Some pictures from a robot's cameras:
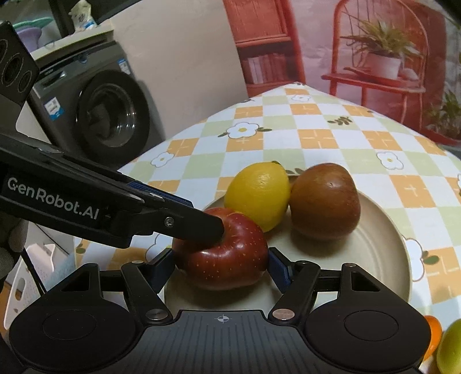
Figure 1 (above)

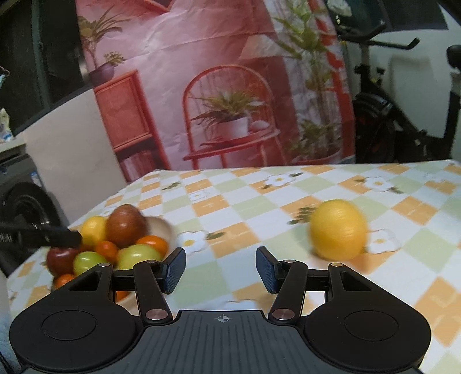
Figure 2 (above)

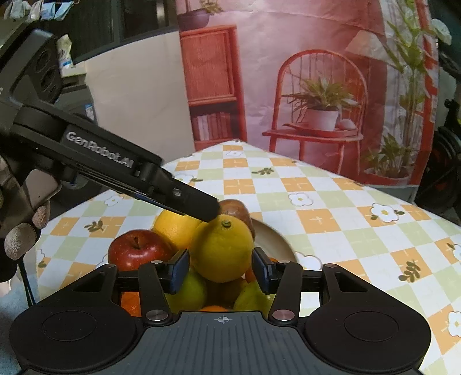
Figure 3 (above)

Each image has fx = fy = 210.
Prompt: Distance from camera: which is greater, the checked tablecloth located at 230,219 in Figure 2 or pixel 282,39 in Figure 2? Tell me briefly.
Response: The farther one is pixel 282,39 in Figure 2.

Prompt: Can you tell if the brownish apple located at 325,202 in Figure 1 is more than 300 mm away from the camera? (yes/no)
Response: no

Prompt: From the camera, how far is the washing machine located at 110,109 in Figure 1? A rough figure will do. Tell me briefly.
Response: Around 951 mm.

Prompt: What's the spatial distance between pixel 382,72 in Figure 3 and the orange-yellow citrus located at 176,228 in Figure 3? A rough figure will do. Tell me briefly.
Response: ~988 mm

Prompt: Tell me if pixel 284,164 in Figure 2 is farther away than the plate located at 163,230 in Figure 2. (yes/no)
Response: yes

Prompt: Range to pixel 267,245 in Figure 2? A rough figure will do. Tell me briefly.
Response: The camera is 232 mm from pixel 267,245 in Figure 2.

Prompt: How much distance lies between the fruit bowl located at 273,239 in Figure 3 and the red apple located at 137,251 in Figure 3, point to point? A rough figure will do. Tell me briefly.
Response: Looks like 147 mm.

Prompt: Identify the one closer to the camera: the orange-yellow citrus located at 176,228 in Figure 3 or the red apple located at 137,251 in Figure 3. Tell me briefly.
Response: The red apple is nearer the lens.

